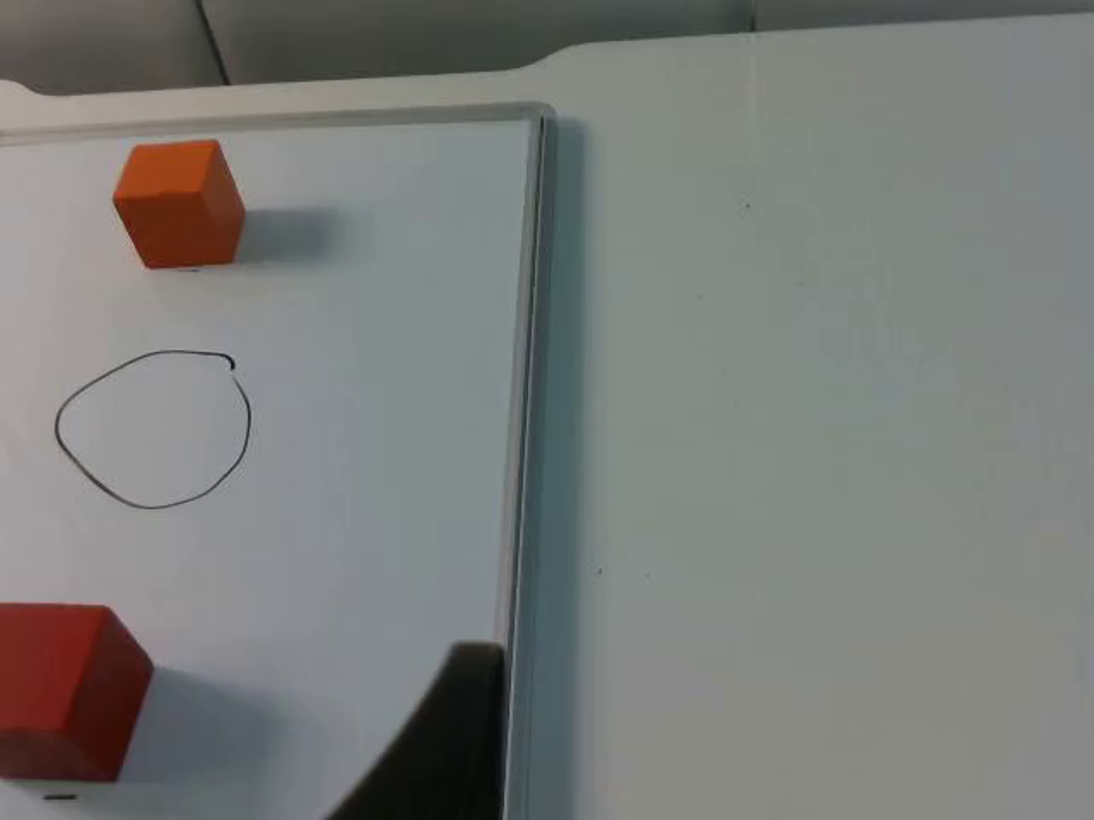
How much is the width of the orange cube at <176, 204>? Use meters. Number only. 0.069
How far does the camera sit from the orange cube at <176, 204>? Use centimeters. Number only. 55.6
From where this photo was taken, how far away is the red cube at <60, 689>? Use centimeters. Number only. 36.2
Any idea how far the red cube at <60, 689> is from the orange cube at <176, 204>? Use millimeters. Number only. 288
